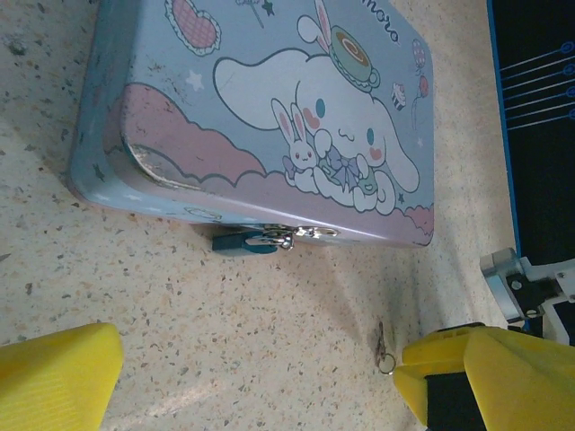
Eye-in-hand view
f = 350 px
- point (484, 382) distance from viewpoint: 8.5 cm
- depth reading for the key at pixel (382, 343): 28.5 cm
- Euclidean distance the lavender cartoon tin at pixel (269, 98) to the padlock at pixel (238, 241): 7.6 cm
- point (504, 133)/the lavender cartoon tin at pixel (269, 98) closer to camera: the lavender cartoon tin at pixel (269, 98)
